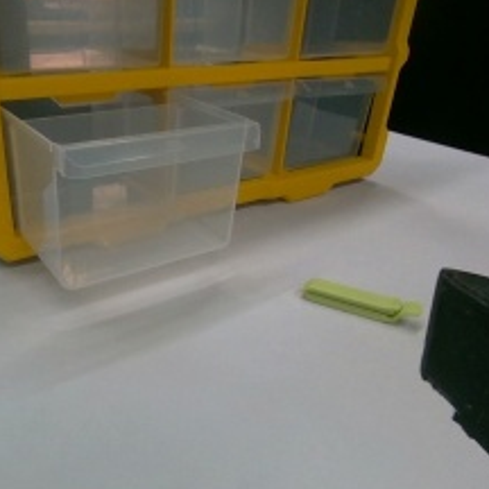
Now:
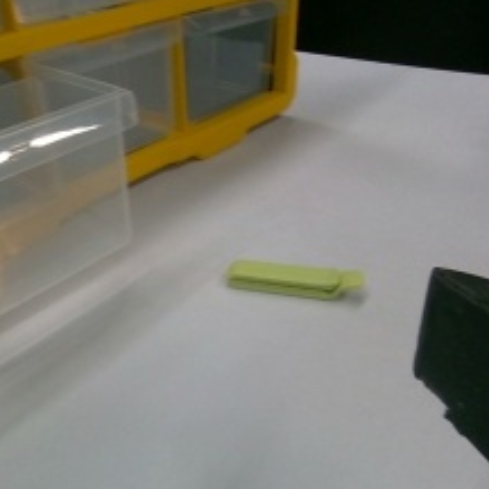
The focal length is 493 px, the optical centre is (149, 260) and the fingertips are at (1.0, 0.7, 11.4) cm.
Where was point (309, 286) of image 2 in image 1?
[373, 307]
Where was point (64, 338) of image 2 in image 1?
[155, 312]
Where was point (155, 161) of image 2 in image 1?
[249, 194]
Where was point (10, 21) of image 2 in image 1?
[166, 59]
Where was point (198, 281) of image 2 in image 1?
[276, 290]
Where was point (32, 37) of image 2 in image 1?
[178, 75]
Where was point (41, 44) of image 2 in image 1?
[184, 81]
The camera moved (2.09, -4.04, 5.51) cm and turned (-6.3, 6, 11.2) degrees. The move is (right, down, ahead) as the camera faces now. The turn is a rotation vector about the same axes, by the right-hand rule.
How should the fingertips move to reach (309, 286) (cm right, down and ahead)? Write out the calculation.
In image 1: (373, 307)
Lens distortion: small
Corrected for the turn = (373, 307) rotated by (6.3, -6, -11.2) degrees = (313, 214)
Shift in y = 214 - 286 = -72 px
Pixels from centre = 214 - 260 = -46 px
Depth = (focal length × move down - pixels from centre × move ahead) / shift = (493 × (-4.04) - (-46) × 5.51) / (-72) = (-1991.72 - (-253.46)) / (-72) = -1738.26 / (-72) = 24.1 cm
Right of the camera = (x - centre x) × depth / focal length = (309 - 149) × 24.1 / 493 = 7.8 cm
Down from the camera = (y - centre y) × depth / focal length = (286 - 260) × 24.1 / 493 = 1.3 cm
From the fingertips = (right, down, depth) - fingertips = (7.8, 1.3, 24.1) - (1.0, 0.7, 11.4) = (6.8, 0.6, 12.7) cm
Between the fingers? no
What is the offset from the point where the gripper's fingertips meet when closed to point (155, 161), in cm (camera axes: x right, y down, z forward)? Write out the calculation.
In image 1: (249, 194)
Lens distortion: small
Corrected for the turn = (249, 194) rotated by (6.3, -6, -11.2) degrees = (178, 126)
Shift in y = 126 - 161 = -35 px
Pixels from centre = 126 - 260 = -134 px
Depth = (focal length × move down - pixels from centre × move ahead) / shift = (493 × (-4.04) - (-134) × 5.51) / (-35) = (-1991.72 - (-738.34)) / (-35) = -1253.38 / (-35) = 35.8 cm
Right of the camera = (x - centre x) × depth / focal length = (155 - 149) × 35.8 / 493 = 0.4 cm
Down from the camera = (y - centre y) × depth / focal length = (161 - 260) × 35.8 / 493 = -7.2 cm
From the fingertips = (right, down, depth) - fingertips = (0.4, -7.2, 35.8) - (1.0, 0.7, 11.4) = (-0.6, -7.9, 24.4) cm
Between the fingers? no
